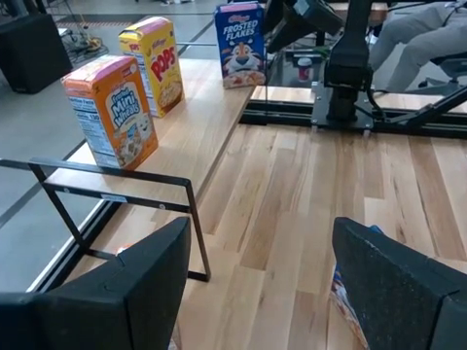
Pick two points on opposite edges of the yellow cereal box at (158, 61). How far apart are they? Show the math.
Real span ≈ 12.9 cm
Edges: (140, 22), (178, 102)
Span in the image = sqrt((178 - 140)^2 + (102 - 22)^2) = 89 px
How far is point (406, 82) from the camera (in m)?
2.107
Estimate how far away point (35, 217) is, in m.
1.712
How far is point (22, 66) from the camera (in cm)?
281.4
